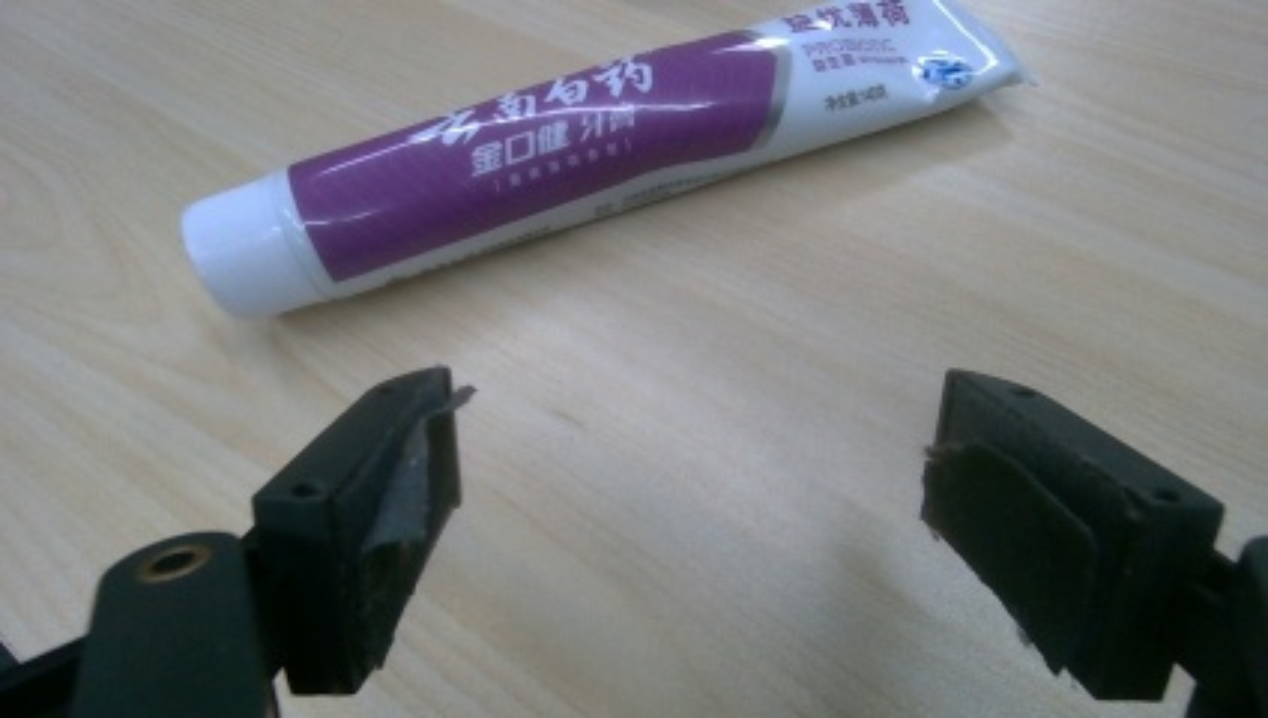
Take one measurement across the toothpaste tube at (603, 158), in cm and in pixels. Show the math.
Real size ≈ 3.1 cm
Edges: (576, 72), (619, 209)
Size in pixels = √((619 - 576)² + (209 - 72)²) = 144 px
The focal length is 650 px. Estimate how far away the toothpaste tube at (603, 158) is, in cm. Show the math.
Distance = focal length × real size / size in pixels = 650 × 3.1 / 144 = 14.0 cm
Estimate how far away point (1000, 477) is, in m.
0.079
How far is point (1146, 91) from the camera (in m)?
0.170
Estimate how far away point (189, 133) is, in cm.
19.0
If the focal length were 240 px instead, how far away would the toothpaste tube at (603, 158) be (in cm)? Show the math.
Distance = focal length × real size / size in pixels = 240 × 3.1 / 144 = 5.2 cm
